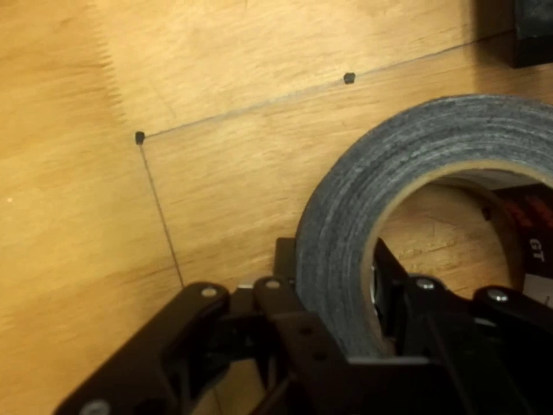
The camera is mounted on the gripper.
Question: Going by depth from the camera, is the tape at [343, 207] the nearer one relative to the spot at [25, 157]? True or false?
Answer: True.

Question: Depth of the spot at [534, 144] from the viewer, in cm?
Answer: Roughly 14.2 cm.

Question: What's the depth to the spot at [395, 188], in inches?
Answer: Roughly 5.5 in.

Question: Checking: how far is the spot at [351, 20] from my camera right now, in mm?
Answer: Roughly 199 mm.

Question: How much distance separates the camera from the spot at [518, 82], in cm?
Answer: Roughly 19.9 cm.

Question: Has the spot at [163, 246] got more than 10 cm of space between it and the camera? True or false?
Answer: True.

